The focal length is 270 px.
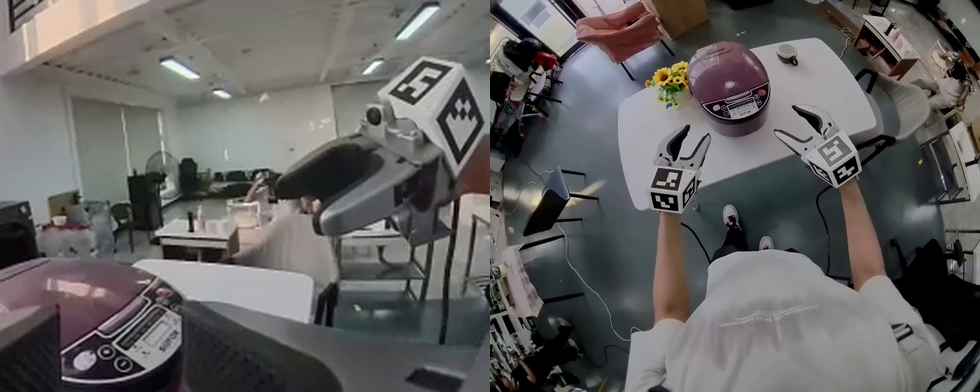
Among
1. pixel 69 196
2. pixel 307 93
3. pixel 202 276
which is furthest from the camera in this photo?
pixel 307 93

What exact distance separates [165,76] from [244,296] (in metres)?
4.909

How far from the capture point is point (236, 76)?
17.966ft

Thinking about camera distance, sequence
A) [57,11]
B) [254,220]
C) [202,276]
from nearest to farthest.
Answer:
1. [202,276]
2. [57,11]
3. [254,220]

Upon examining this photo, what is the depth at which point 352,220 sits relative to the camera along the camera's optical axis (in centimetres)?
23.4

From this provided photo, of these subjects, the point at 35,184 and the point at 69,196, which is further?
the point at 69,196

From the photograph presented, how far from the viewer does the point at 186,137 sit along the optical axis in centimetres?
607.7

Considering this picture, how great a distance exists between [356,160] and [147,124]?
6.110 metres

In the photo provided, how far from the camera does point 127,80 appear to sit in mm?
4662

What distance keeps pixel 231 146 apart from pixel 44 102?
154.66 inches

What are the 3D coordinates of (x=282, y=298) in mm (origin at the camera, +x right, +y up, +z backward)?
(105, -260, -736)

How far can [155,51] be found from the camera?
3475mm

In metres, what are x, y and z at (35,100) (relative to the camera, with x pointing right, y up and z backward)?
(-2.682, 1.302, -2.759)

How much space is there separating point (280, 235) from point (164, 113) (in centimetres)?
520.0

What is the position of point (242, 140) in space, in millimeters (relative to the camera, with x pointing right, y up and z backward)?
(-26, 1166, -5995)

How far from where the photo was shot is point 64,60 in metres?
2.929

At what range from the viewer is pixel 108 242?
360.3 cm

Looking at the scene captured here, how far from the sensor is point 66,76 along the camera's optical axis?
130.15 inches

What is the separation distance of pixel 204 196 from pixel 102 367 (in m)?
6.078

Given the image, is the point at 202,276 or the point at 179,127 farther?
the point at 179,127

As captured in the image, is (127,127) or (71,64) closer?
(71,64)

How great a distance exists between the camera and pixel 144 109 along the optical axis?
5612 millimetres

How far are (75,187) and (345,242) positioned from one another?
142.41 inches
